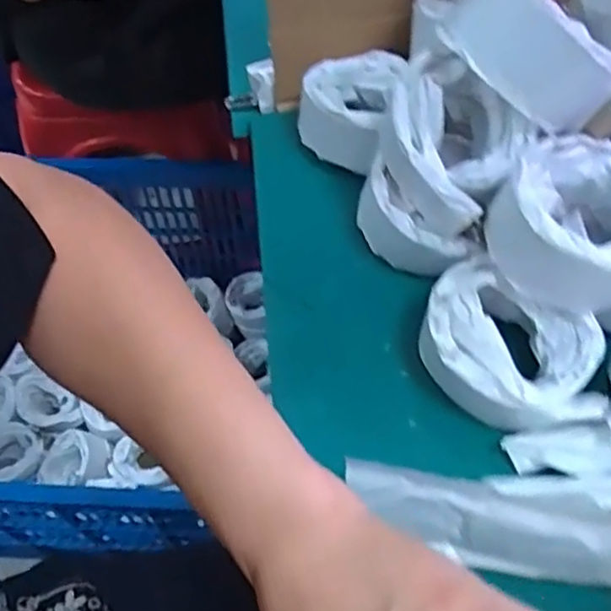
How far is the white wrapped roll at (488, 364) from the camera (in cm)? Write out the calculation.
Endpoints: (417, 342), (605, 342)
Real span ≈ 10.9 cm
Span in the image = 605 - 417 = 188 px
Focal length ≈ 670 px
Distance from the camera = focal length × real span / span in the image = 670 × 10.9 / 188 = 38.8 cm
